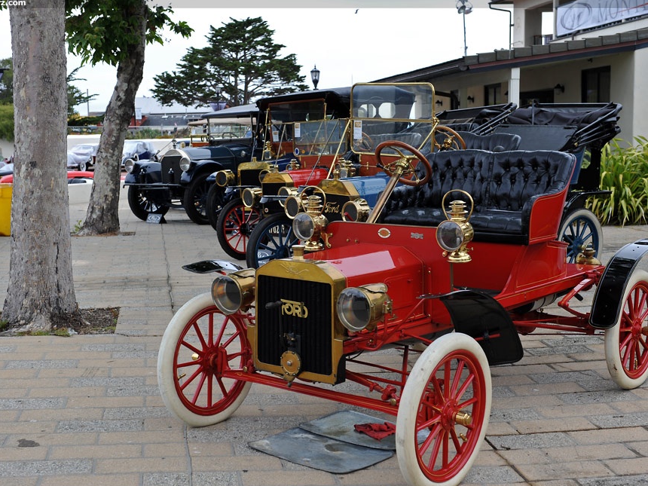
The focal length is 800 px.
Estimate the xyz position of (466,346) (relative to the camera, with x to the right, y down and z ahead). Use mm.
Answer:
(625, 452, 3507)

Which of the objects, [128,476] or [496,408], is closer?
[128,476]

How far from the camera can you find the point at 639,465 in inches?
142

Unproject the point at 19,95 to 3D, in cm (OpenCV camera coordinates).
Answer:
(-234, -114, 612)

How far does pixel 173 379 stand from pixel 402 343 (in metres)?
1.18

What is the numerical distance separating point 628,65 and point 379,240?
40.6 ft

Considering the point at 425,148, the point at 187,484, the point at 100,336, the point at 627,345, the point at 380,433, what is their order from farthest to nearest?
the point at 425,148 > the point at 100,336 > the point at 627,345 > the point at 380,433 > the point at 187,484

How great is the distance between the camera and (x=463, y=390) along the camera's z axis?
3.51 meters

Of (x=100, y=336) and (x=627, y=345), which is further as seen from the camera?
(x=100, y=336)

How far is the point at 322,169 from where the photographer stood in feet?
32.5

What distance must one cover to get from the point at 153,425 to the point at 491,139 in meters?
4.13

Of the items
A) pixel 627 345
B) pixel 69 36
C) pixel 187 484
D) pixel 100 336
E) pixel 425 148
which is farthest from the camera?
pixel 69 36

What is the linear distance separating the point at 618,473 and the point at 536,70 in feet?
54.5

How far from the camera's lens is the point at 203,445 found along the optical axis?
3.84m

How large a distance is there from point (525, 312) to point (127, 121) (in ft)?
30.3

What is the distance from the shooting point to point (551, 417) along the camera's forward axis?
13.9 ft

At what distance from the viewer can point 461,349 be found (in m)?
3.48

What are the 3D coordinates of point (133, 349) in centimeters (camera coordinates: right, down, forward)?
(-133, 75, 557)

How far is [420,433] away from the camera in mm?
3944

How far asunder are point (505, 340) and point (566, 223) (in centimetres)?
362

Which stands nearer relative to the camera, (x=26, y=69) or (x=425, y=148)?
(x=26, y=69)

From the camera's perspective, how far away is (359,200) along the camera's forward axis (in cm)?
507

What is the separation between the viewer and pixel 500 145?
22.5 feet
